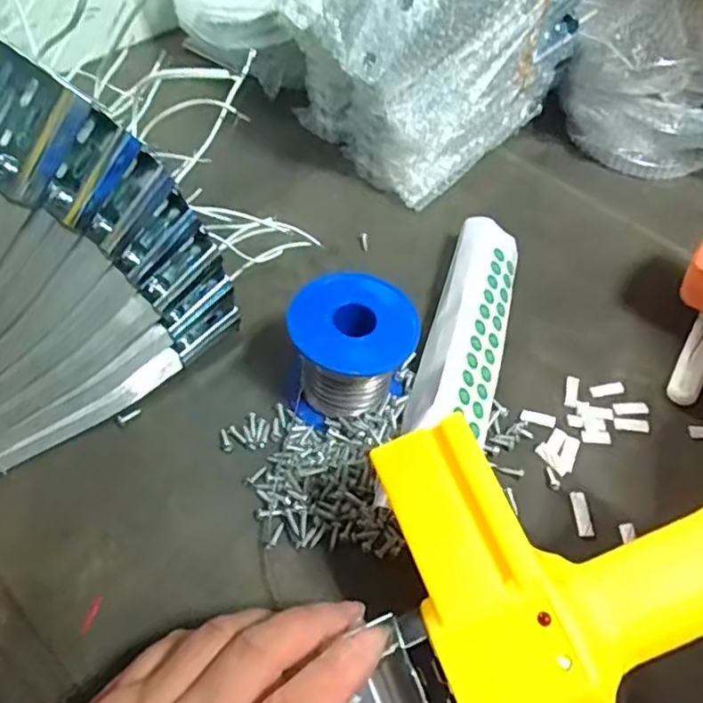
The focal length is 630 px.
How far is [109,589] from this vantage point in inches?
11.22

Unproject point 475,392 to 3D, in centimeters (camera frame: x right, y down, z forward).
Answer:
(6.9, 2.3, 34.9)

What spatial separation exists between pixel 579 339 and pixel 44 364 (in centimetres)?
30.9

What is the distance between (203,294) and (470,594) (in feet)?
0.65

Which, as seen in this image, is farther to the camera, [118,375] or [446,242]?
[446,242]

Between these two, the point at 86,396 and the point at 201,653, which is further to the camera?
the point at 86,396

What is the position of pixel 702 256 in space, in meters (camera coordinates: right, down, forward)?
(0.208, -0.056, 0.373)

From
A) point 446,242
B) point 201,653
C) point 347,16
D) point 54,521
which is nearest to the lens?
point 201,653

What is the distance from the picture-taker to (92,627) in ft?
0.90

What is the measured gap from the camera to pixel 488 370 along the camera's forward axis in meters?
0.36

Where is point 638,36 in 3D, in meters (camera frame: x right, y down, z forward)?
(0.210, -0.230, 0.460)

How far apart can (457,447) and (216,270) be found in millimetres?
161

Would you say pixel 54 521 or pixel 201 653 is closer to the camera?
pixel 201 653

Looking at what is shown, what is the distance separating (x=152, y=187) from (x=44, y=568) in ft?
0.59

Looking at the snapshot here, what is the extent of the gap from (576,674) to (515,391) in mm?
181

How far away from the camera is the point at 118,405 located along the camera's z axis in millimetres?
337

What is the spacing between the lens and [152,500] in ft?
1.02

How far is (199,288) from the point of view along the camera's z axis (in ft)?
1.07

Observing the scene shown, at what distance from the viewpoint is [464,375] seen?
1.143ft

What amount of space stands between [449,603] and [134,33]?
0.58 metres

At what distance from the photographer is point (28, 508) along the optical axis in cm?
30.5

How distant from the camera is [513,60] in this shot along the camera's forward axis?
1.473 feet

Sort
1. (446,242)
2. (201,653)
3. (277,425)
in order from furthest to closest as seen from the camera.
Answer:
(446,242) → (277,425) → (201,653)
